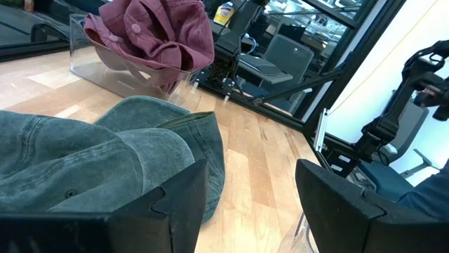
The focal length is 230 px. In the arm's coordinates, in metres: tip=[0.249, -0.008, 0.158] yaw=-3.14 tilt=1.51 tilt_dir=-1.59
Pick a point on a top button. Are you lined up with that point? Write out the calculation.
Top button: pixel (136, 29)
Where the gripper would land if lowered straight down: below the picture
Offset right in the picture ≈ -0.195 m
Offset up in the picture ≈ 0.382 m
Picture right, in the arm's axes = (cos(yaw), sin(yaw)) = (cos(-3.14), sin(-3.14)) = (-1.000, -0.002)
Picture up, in the arm's axes = (-sin(yaw), cos(yaw)) = (0.002, -1.000)
Move = offset right * picture right + offset up * picture up = -0.195 * (-1.000, -0.002) + 0.382 * (0.002, -1.000) = (0.196, -0.382) m
Goal = tip + move = (0.249, -0.008) + (0.196, -0.382) = (0.445, -0.390) m
Length of the move = sqrt(0.196^2 + (-0.382)^2) = 0.429 m
Lined up (within 0.02 m)? 0.429 >= 0.02, so no
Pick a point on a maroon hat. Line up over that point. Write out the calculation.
Maroon hat: pixel (155, 31)
Where the gripper would land if lowered straight down: below the picture
Offset right in the picture ≈ -0.167 m
Offset up in the picture ≈ 0.403 m
Picture right, in the arm's axes = (cos(yaw), sin(yaw)) = (cos(-3.14), sin(-3.14)) = (-1.000, -0.002)
Picture up, in the arm's axes = (-sin(yaw), cos(yaw)) = (0.002, -1.000)
Move = offset right * picture right + offset up * picture up = -0.167 * (-1.000, -0.002) + 0.403 * (0.002, -1.000) = (0.168, -0.403) m
Goal = tip + move = (0.249, -0.008) + (0.168, -0.403) = (0.417, -0.411) m
Length of the move = sqrt(0.168^2 + (-0.403)^2) = 0.437 m
Lined up before the move (within 0.02 m)? 0.437 >= 0.02, so no
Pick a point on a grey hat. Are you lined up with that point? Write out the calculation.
Grey hat: pixel (80, 166)
Where the gripper would land if lowered straight down: below the picture
Offset right in the picture ≈ -0.116 m
Offset up in the picture ≈ 0.102 m
Picture right, in the arm's axes = (cos(yaw), sin(yaw)) = (cos(-3.14), sin(-3.14)) = (-1.000, -0.002)
Picture up, in the arm's axes = (-sin(yaw), cos(yaw)) = (0.002, -1.000)
Move = offset right * picture right + offset up * picture up = -0.116 * (-1.000, -0.002) + 0.102 * (0.002, -1.000) = (0.116, -0.102) m
Goal = tip + move = (0.249, -0.008) + (0.116, -0.102) = (0.365, -0.110) m
Length of the move = sqrt(0.116^2 + (-0.102)^2) = 0.154 m
Lined up (within 0.02 m)? 0.154 >= 0.02, so no
